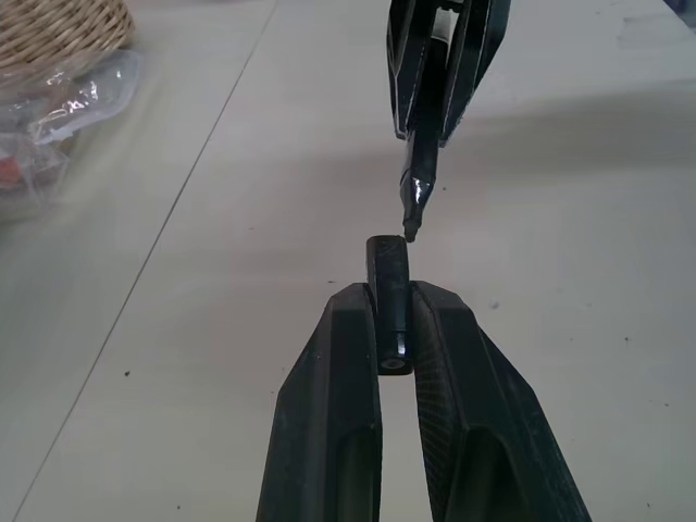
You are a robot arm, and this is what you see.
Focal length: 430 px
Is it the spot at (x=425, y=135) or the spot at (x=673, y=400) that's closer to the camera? spot at (x=425, y=135)
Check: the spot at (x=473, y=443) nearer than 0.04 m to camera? no
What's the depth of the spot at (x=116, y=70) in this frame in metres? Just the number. 0.368
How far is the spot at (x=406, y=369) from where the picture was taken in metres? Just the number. 0.093
